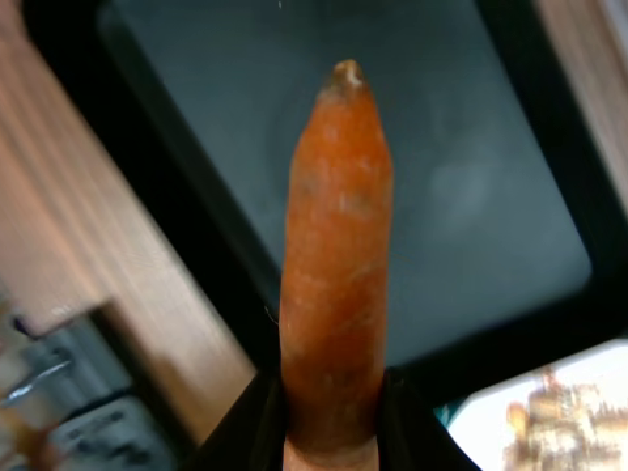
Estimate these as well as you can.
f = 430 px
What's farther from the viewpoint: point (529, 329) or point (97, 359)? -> Point (97, 359) is more distant.
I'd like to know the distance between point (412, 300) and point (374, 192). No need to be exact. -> roughly 169 mm
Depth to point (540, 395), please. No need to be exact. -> Depth: 228 mm.
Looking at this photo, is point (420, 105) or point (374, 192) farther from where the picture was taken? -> The more distant is point (420, 105).
